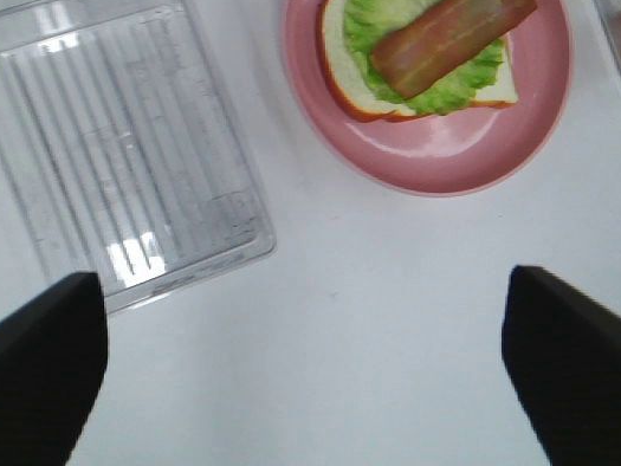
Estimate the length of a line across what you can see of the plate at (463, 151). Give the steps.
True size ~ 20.5 cm
Edge pixels: (283, 46), (571, 46)
Size in pixels = 571 - 283 = 288 px
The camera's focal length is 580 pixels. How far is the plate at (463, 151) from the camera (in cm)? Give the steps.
Distance from the camera = focal length * true size / size in pixels = 580 * 20.5 / 288 = 41.3 cm
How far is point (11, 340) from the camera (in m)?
0.089
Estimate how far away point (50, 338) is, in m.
0.095
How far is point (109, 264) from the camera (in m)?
0.385
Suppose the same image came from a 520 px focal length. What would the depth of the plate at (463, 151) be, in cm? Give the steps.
Distance from the camera = focal length * true size / size in pixels = 520 * 20.5 / 288 = 37.0 cm
